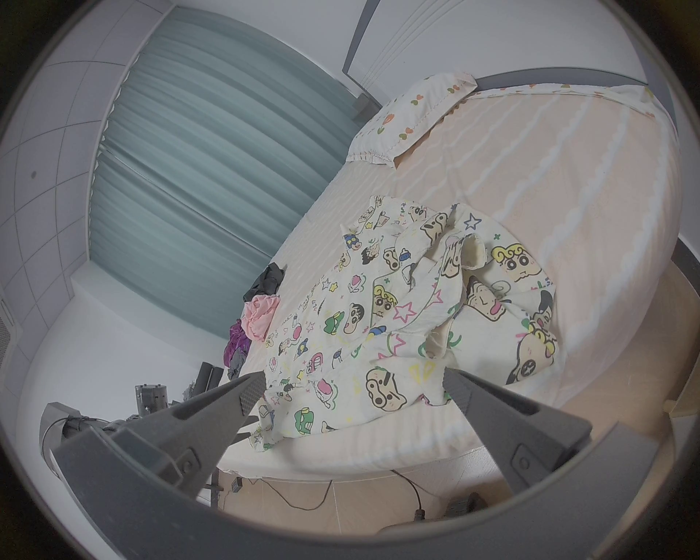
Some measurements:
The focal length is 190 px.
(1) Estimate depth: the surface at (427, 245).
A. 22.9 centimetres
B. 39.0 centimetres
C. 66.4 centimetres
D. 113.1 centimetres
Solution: A
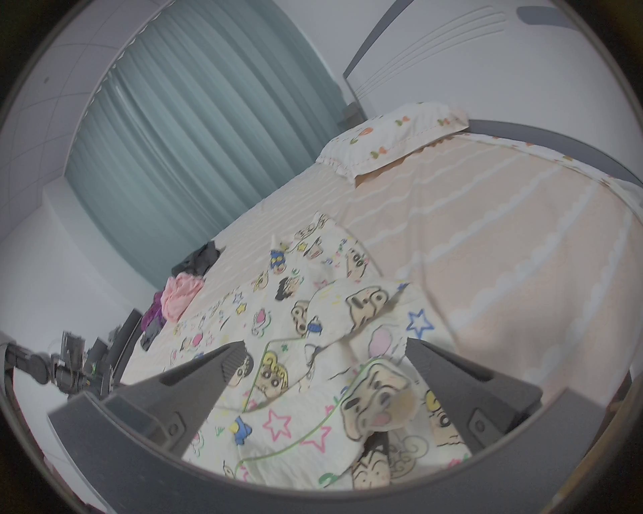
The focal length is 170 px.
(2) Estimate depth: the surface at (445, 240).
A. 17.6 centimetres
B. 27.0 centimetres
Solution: A
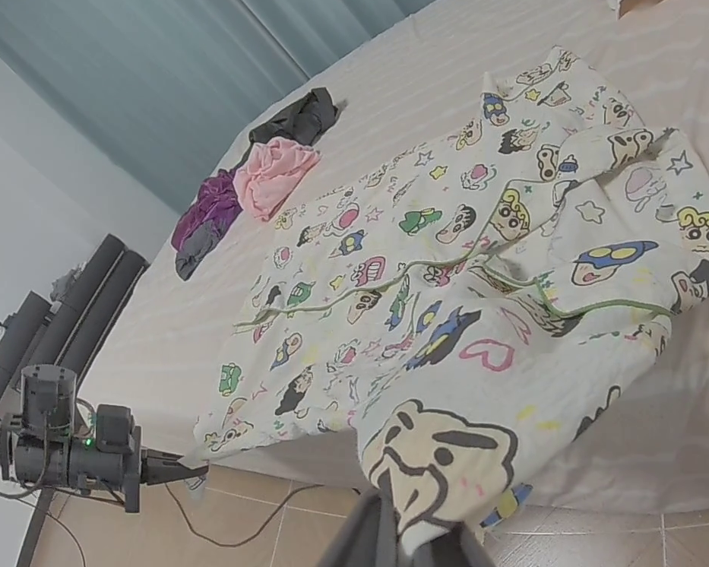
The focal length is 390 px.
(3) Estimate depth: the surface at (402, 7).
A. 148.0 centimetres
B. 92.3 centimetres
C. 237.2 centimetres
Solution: A
